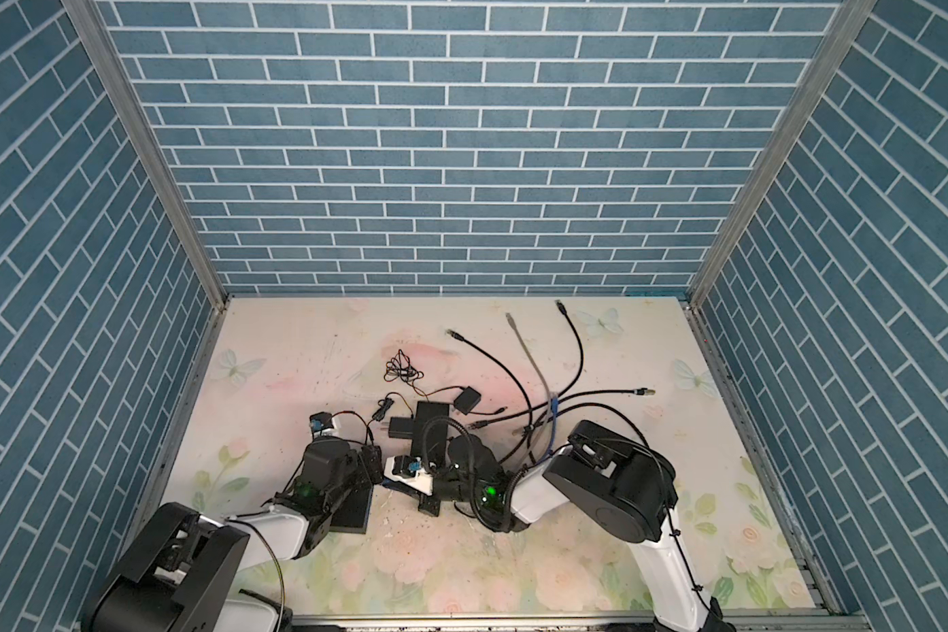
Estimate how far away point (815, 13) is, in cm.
81.1
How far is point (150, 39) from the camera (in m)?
0.829
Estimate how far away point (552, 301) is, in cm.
124.2
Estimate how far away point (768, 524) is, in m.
0.889
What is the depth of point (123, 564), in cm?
45.3
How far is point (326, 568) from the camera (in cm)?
83.6
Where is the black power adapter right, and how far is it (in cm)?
(469, 397), 104.0 cm
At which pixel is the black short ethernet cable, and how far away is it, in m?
(453, 334), 1.161 m
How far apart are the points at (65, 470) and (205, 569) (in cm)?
46.8
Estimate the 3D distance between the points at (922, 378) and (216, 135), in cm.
120.8
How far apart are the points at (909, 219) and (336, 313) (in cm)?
105.1
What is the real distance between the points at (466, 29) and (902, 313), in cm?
78.6
